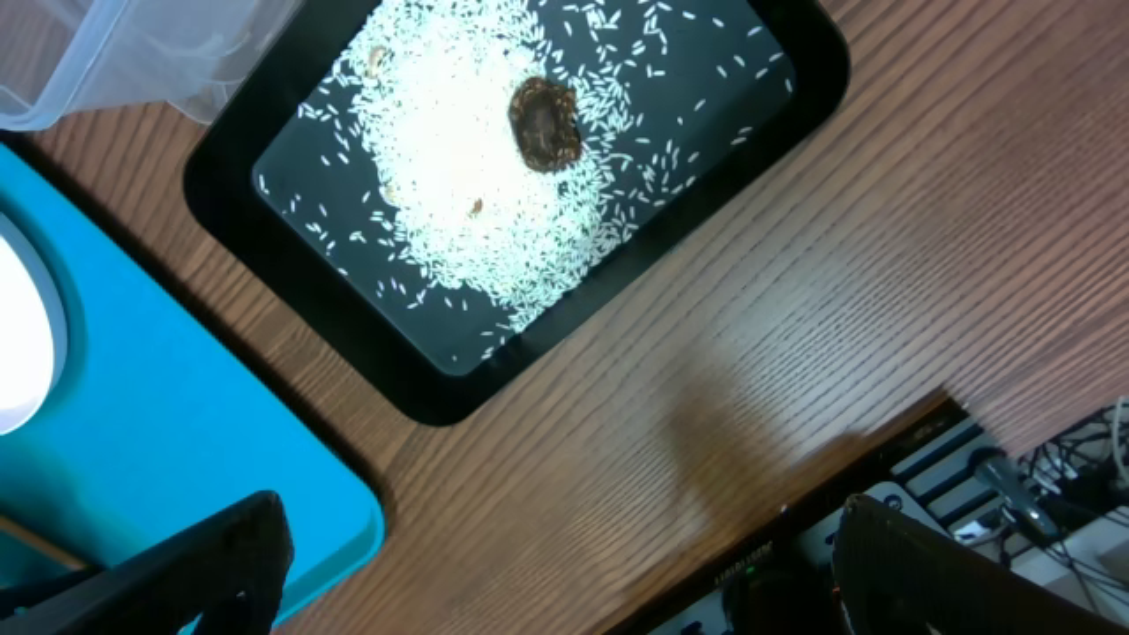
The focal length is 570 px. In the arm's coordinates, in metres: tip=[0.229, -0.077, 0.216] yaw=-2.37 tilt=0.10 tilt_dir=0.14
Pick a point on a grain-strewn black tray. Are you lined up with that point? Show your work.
Grain-strewn black tray: at (413, 346)
Spot straight below the gripper: (596, 228)
Error right in the picture ≈ -0.106 m
Error up in the picture ≈ -0.074 m
Picture right, in the arm's axes = (cos(yaw), sin(yaw)) = (cos(-2.37), sin(-2.37)) = (-0.717, -0.697)
Picture up, in the arm's axes = (-sin(yaw), cos(yaw)) = (0.697, -0.717)
Move = error right · picture right + error up · picture up = -0.106 · (-0.717, -0.697) + (-0.074) · (0.697, -0.717) = (0.024, 0.127) m
New position = tip + move = (0.229, -0.077) + (0.024, 0.127) = (0.253, 0.050) m
Distance to move = √(0.024² + 0.127²) = 0.129 m
Lined up (within 0.02 m)? 0.129 ≥ 0.02, so no
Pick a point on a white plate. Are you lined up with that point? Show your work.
White plate: at (32, 318)
Spot straight below the gripper: (596, 228)
Error right in the picture ≈ -0.345 m
Error up in the picture ≈ -0.063 m
Picture right, in the arm's axes = (cos(yaw), sin(yaw)) = (cos(-2.37), sin(-2.37)) = (-0.717, -0.697)
Picture up, in the arm's axes = (-sin(yaw), cos(yaw)) = (0.697, -0.717)
Move = error right · picture right + error up · picture up = -0.345 · (-0.717, -0.697) + (-0.063) · (0.697, -0.717) = (0.203, 0.286) m
New position = tip + move = (0.229, -0.077) + (0.203, 0.286) = (0.432, 0.209) m
Distance to move = √(0.203² + 0.286²) = 0.351 m
Lined up (within 0.02 m)? 0.351 ≥ 0.02, so no
